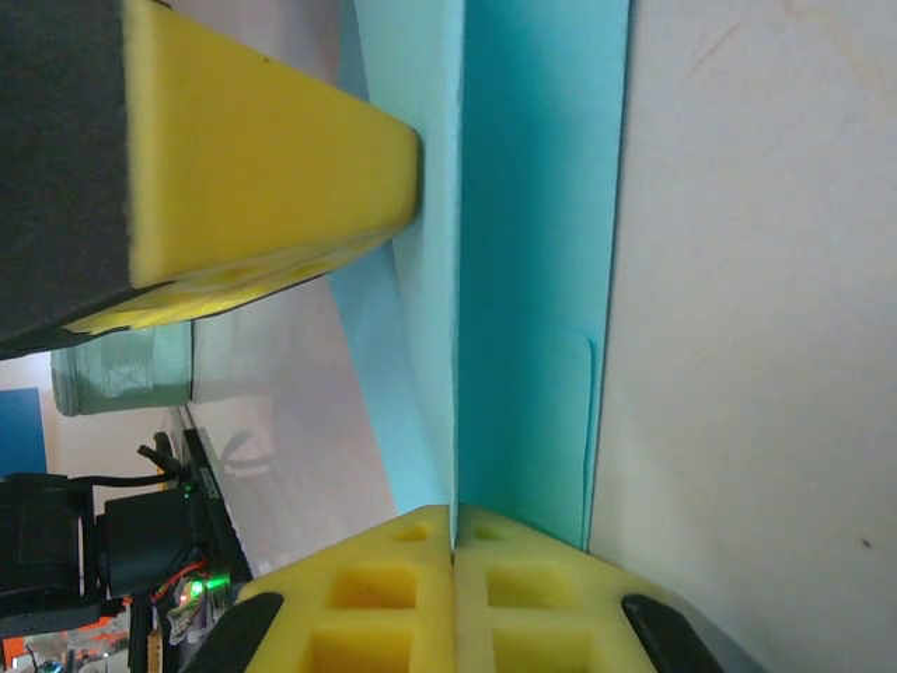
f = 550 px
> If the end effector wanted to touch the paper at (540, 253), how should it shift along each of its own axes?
1.3 centimeters right, 4.7 centimeters up, 1.0 centimeters forward.
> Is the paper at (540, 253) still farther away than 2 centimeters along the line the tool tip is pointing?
No.
